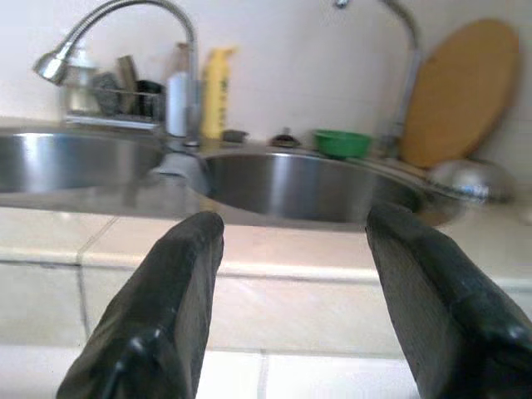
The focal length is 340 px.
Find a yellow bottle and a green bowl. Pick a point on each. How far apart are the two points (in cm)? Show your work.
Yellow bottle: pixel (217, 70), depth ≈ 70.6 cm
Green bowl: pixel (333, 143), depth ≈ 70.3 cm
Difference across the image ≈ 28.8 cm
Depth difference = 70.6 − 70.3 = 0.3 cm
Total distance = √(difference across the image² + depth difference²) = √(28.8² + 0.3²) = 28.8 cm
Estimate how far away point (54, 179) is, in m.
0.653
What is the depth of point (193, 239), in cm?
7.7
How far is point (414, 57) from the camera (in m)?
0.679
